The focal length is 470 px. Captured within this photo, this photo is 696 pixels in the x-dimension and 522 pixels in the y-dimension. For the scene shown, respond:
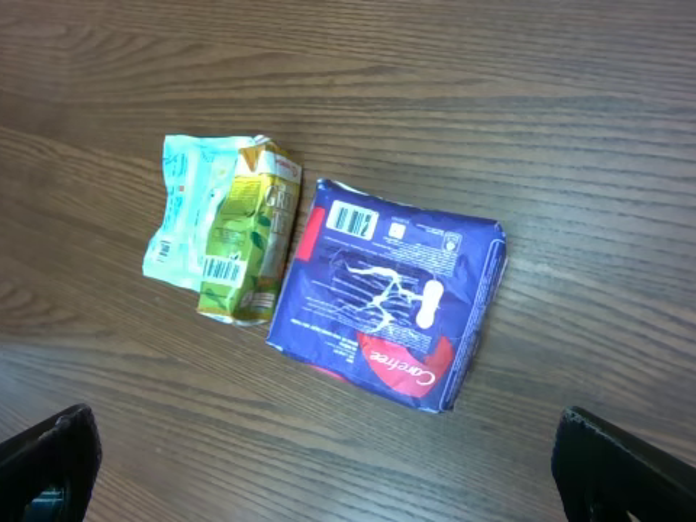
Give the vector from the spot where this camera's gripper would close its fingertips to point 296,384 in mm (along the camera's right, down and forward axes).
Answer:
(-36, 64, 277)

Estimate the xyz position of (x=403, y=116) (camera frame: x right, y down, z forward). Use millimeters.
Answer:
(42, -110, 361)

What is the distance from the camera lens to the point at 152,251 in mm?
401

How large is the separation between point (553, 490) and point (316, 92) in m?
0.337

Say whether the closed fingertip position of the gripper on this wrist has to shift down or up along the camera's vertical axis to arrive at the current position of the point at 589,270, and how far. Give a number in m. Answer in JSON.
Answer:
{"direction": "up", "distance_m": 0.028}

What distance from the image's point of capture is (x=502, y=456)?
32.1 cm

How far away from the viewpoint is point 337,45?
0.383 metres

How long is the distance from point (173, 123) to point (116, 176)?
0.261 ft

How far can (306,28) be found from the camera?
39.3 cm

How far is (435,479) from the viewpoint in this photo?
33.4 centimetres

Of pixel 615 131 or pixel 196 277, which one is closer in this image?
pixel 615 131

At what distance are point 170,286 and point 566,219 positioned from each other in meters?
0.325

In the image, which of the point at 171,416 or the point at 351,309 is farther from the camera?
the point at 171,416

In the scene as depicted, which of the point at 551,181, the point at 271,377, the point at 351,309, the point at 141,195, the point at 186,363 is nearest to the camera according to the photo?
the point at 351,309

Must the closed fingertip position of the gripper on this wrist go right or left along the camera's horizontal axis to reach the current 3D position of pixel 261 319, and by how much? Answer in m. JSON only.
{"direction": "left", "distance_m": 0.062}

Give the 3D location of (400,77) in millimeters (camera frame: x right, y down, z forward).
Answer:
(40, -141, 364)

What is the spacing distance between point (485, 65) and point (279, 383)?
288 millimetres

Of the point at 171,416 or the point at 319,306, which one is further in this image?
the point at 171,416

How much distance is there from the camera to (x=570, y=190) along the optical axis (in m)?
0.321

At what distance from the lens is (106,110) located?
45.9cm

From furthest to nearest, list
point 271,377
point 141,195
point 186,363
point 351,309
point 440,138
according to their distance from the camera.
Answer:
point 141,195, point 186,363, point 271,377, point 440,138, point 351,309

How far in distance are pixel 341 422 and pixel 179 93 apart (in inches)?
12.89

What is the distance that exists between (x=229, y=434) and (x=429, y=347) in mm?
203

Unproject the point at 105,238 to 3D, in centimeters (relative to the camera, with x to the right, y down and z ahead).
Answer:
(-23.7, -2.2, 44.6)

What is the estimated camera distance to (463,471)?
32.8 cm

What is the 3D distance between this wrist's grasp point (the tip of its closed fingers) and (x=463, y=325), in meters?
0.200

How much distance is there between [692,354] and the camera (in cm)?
29.3
